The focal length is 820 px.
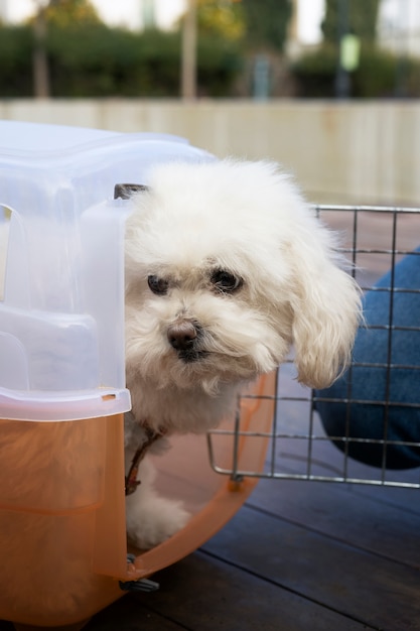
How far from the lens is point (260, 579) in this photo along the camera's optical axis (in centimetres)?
128

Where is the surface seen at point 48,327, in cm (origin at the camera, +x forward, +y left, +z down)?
(89, 17, 1)

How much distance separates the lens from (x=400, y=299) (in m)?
1.38

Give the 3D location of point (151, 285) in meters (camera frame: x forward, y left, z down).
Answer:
(1.12, 0.08, -0.04)

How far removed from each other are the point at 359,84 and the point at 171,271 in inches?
422

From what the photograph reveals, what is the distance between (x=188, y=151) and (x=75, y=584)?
645 millimetres

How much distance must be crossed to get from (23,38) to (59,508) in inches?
377

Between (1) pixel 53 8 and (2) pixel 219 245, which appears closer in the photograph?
(2) pixel 219 245

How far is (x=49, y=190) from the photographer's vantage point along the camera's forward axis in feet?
2.95

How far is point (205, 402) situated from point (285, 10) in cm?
1274

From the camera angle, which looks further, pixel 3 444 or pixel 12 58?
pixel 12 58

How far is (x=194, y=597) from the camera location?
1234 millimetres

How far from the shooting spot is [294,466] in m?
1.69

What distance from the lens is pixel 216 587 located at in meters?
1.26

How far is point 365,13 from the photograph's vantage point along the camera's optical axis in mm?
11750

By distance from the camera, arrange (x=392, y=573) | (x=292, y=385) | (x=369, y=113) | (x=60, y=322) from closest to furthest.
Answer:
(x=60, y=322) < (x=392, y=573) < (x=292, y=385) < (x=369, y=113)

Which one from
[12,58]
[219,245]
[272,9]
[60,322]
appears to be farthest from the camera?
[272,9]

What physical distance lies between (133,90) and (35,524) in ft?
30.9

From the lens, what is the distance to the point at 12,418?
908 millimetres

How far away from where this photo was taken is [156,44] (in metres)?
10.1

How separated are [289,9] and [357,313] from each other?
1279cm

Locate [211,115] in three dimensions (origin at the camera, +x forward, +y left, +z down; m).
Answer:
(6.68, -0.01, -1.63)

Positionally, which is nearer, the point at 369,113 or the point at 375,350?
the point at 375,350
